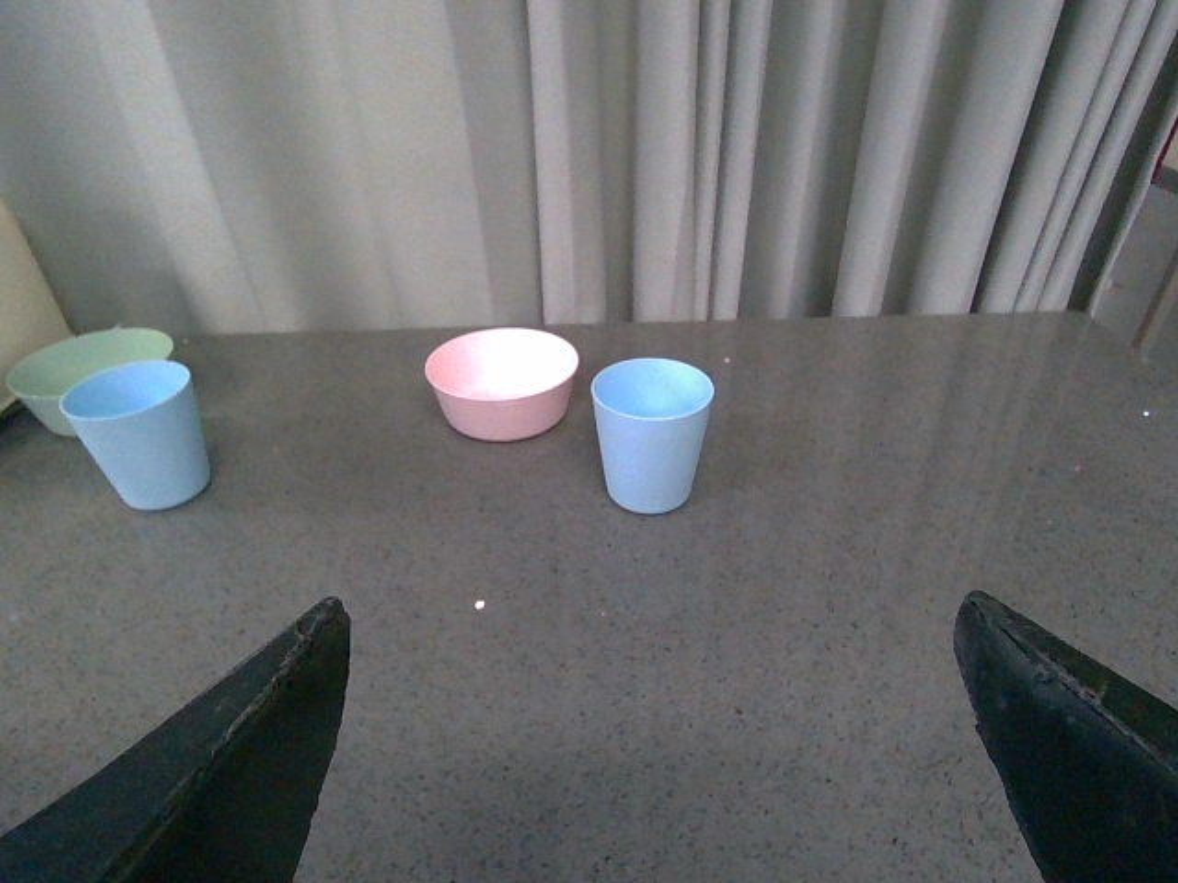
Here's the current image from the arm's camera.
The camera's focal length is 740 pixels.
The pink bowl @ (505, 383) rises 4.4 cm from the work surface.
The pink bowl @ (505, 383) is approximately 11.4 cm in width.
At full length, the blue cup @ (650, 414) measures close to 10.5 cm.
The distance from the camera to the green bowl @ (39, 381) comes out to 60.6 cm.
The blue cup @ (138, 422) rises 7.9 cm from the work surface.
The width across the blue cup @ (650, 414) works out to 6.6 cm.
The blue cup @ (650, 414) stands 8.2 cm high.
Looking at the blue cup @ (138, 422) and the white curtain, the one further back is the white curtain.
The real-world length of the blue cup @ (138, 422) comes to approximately 10.3 cm.
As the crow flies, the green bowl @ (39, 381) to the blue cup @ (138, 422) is 23.6 cm.
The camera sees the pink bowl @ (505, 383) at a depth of 63.1 cm.
